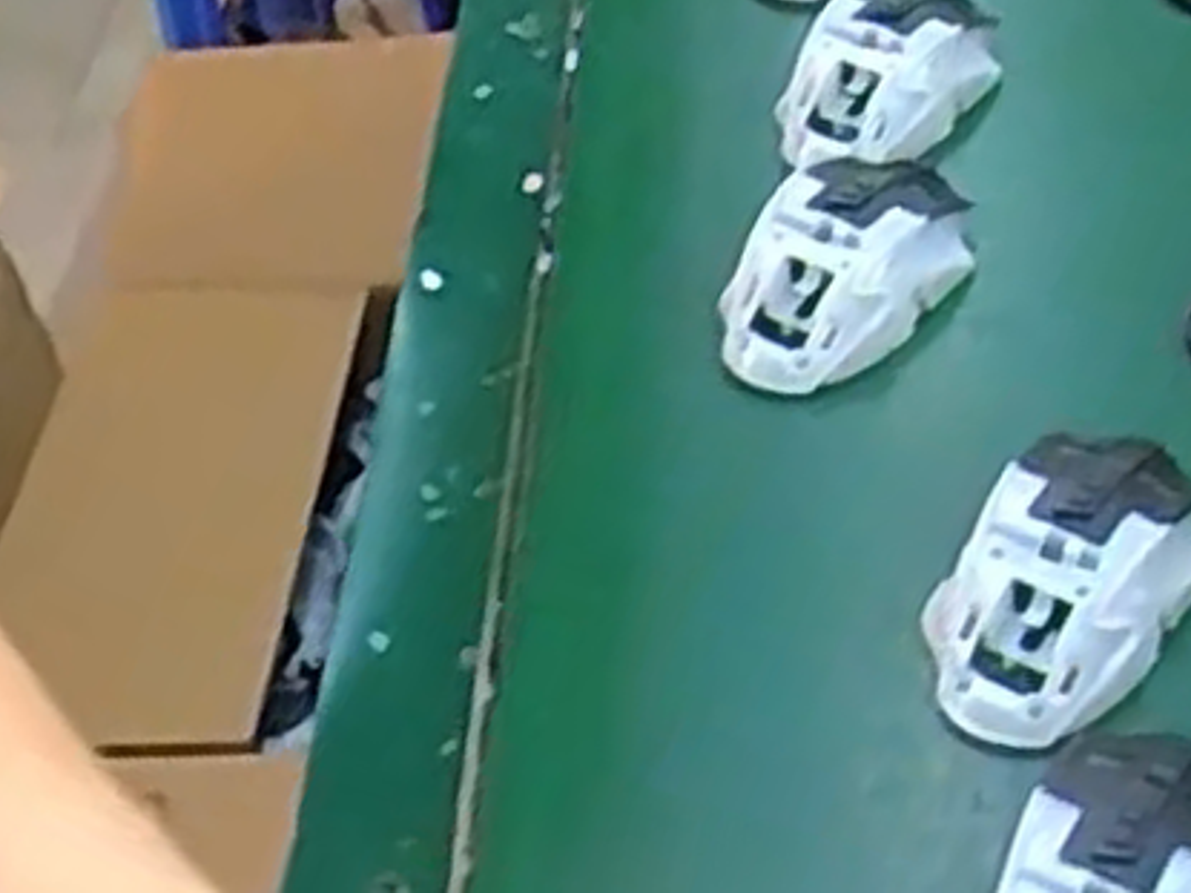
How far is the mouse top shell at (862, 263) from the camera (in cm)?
69.2
